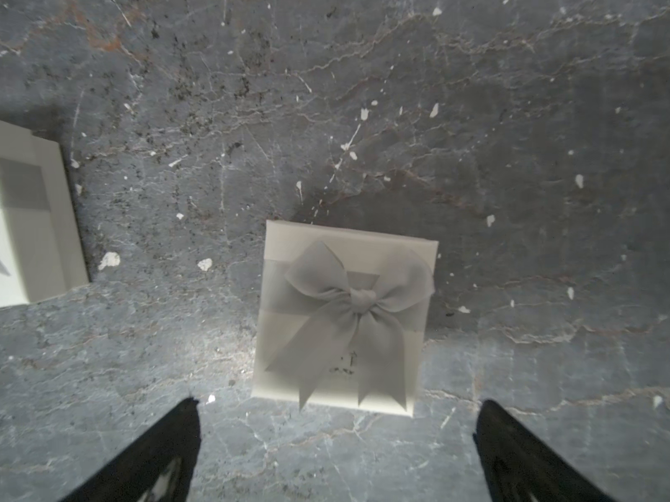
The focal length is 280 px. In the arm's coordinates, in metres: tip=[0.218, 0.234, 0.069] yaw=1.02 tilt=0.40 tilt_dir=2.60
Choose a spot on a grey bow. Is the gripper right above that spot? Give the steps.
Grey bow: at (353, 319)
Where the gripper would land: (345, 370)
Gap right in the image ≈ 0.004 m
Gap up in the image ≈ 0.022 m
Image right, in the arm's axes = (cos(yaw), sin(yaw)) = (cos(1.02), sin(1.02)) = (0.523, 0.852)
Image up, in the arm's axes = (-sin(yaw), cos(yaw)) = (-0.852, 0.523)
Move = gap right * image right + gap up * image up = 0.004 * (0.523, 0.852) + 0.022 * (-0.852, 0.523) = (-0.017, 0.015) m
Goal = tip + move = (0.218, 0.234) + (-0.017, 0.015) = (0.201, 0.249) m
Length of the move = sqrt((-0.017)^2 + 0.015^2) = 0.023 m
Lined up (within 0.02 m)? 0.023 >= 0.02, so no
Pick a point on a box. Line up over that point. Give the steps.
Box: at (12, 194)
Where the gripper would land: (345, 370)
Gap right in the image ≈ -0.143 m
Gap up in the image ≈ 0.072 m
Image right, in the arm's axes = (cos(yaw), sin(yaw)) = (cos(1.02), sin(1.02)) = (0.523, 0.852)
Image up, in the arm's axes = (-sin(yaw), cos(yaw)) = (-0.852, 0.523)
Move = gap right * image right + gap up * image up = -0.143 * (0.523, 0.852) + 0.072 * (-0.852, 0.523) = (-0.136, -0.084) m
Goal = tip + move = (0.218, 0.234) + (-0.136, -0.084) = (0.082, 0.150) m
Length of the move = sqrt((-0.136)^2 + (-0.084)^2) = 0.160 m
Lined up to begin with (within 0.02 m)? 0.160 >= 0.02, so no
